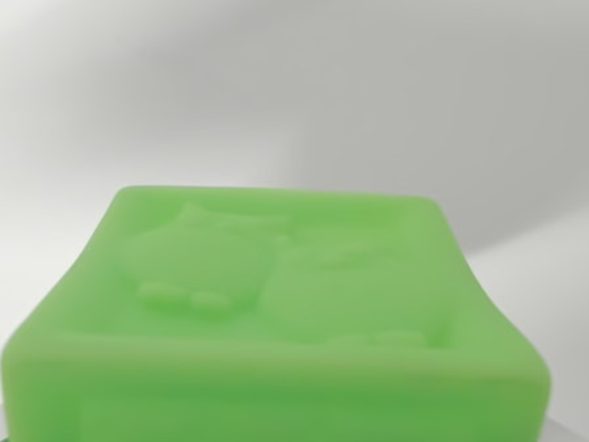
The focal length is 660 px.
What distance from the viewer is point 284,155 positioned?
0.173 m

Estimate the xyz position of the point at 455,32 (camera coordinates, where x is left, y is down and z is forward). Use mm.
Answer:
(-40, -46, 163)

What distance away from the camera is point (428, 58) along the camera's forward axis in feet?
0.540

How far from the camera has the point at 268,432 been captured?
72 mm

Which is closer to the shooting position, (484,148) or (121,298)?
(121,298)

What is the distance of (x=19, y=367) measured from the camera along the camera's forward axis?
68 mm

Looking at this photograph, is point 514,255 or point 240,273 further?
point 514,255

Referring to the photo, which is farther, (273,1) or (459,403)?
(273,1)

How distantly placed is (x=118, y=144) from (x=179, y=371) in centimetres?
11.5

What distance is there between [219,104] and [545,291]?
0.337ft

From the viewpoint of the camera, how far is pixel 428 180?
6.91 inches

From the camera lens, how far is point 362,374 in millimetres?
69

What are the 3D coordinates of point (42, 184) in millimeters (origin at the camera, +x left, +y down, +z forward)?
(67, -10, 176)

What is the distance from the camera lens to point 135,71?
165 mm

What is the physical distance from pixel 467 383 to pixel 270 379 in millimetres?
20

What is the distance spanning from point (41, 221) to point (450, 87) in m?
0.114

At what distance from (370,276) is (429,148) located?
96 mm

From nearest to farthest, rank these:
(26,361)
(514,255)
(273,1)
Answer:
(26,361), (273,1), (514,255)

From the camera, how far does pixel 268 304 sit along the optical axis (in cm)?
7.9

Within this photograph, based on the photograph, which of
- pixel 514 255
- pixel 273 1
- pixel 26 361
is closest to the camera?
pixel 26 361

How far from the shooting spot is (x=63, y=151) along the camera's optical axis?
0.173 metres

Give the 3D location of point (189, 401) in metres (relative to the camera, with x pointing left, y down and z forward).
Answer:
(0.011, 0.019, 0.070)

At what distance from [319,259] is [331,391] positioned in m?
0.021
